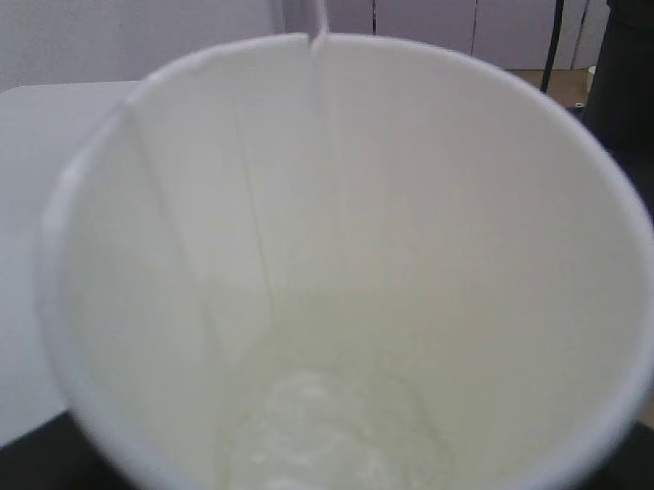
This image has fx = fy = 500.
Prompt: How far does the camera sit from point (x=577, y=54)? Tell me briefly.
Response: About 181.9 centimeters from the camera.

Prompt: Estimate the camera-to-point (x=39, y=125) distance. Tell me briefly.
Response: Depth: 51.9 centimeters.

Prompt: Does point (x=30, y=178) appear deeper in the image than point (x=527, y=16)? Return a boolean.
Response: false

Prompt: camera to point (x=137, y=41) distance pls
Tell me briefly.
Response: Its depth is about 81.4 centimeters.

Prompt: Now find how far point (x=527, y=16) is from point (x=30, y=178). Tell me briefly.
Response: Around 161.6 centimeters.

